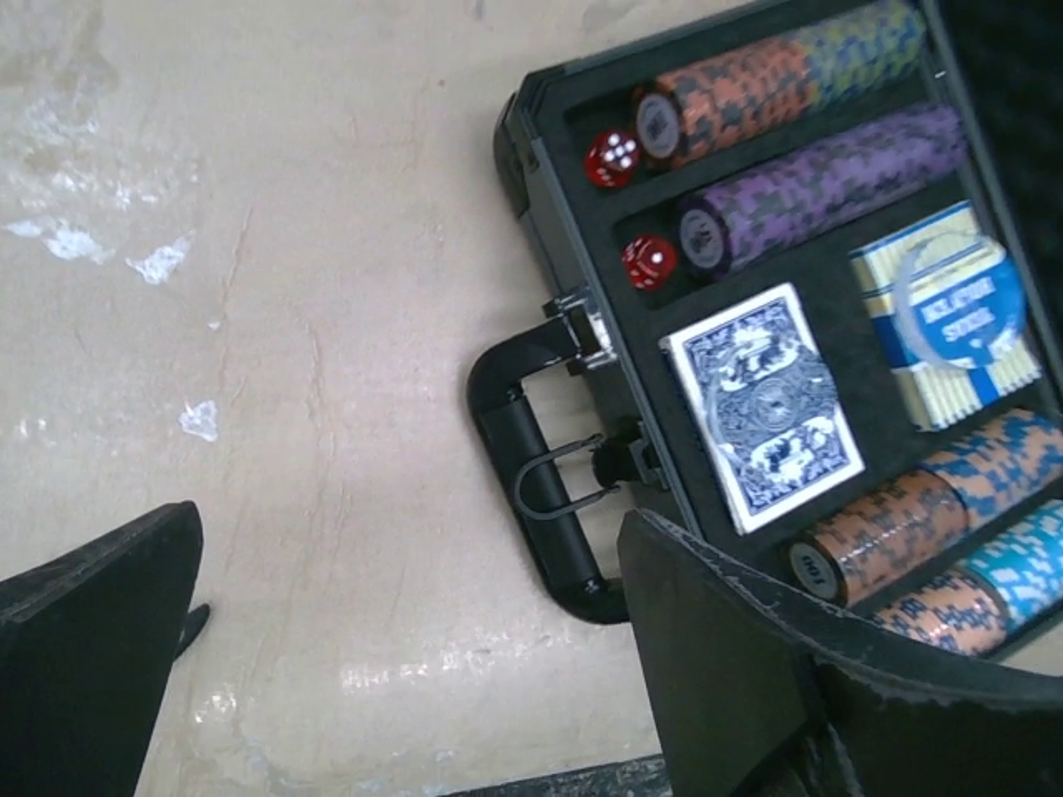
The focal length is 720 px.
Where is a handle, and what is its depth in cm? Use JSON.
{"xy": [588, 593], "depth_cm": 32.4}
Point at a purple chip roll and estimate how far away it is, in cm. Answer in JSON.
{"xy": [852, 173], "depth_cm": 30.7}
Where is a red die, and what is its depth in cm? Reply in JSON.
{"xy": [613, 156], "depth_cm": 30.6}
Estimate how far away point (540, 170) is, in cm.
29.5
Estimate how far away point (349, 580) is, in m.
0.323
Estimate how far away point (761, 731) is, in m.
0.083
